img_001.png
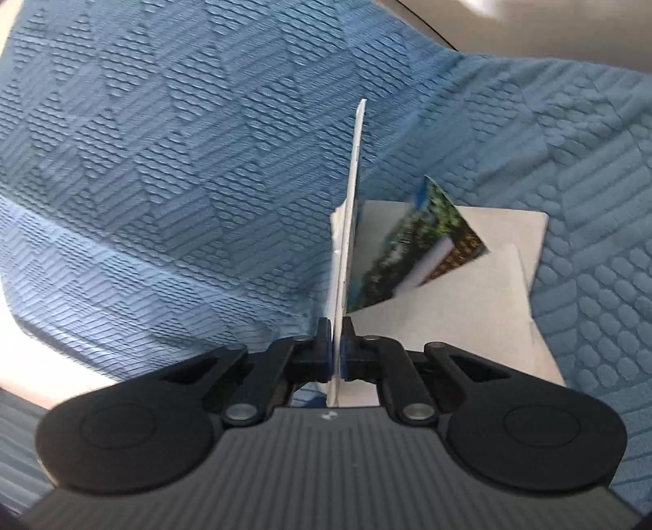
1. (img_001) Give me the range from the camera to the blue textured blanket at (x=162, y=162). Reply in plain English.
26.3 centimeters, roughly.
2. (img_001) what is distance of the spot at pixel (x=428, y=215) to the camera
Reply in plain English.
About 22.9 centimeters from the camera.
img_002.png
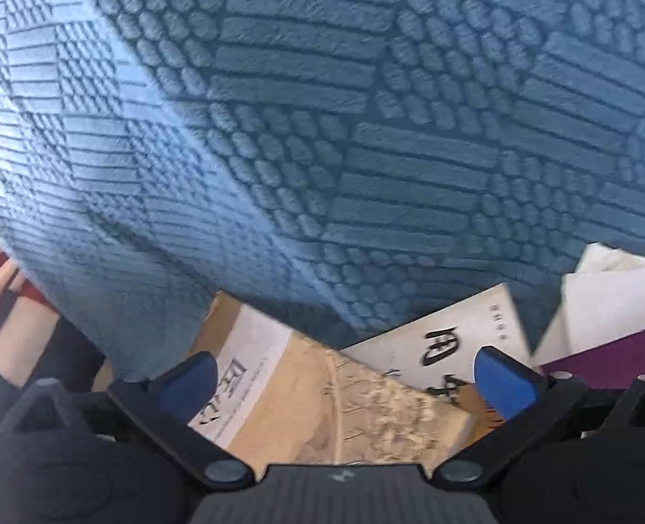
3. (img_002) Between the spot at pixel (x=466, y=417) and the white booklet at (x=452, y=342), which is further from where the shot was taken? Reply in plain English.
The white booklet at (x=452, y=342) is further away.
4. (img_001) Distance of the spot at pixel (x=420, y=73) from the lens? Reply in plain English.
Somewhere near 26.5 centimeters.
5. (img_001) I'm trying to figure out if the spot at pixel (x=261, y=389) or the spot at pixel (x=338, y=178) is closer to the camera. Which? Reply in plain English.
It looks like the spot at pixel (x=261, y=389) is nearer.
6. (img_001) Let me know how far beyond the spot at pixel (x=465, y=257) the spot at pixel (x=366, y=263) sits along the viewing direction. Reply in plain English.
The gap is 9.1 centimeters.
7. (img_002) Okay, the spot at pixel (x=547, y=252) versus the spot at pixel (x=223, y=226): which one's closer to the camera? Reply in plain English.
That's the spot at pixel (x=547, y=252).
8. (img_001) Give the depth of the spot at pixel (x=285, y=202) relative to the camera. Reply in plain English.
That's 31.7 centimeters.
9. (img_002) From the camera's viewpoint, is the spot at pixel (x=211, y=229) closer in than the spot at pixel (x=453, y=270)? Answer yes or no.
no
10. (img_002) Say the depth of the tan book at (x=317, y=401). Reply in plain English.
20.0 centimeters.
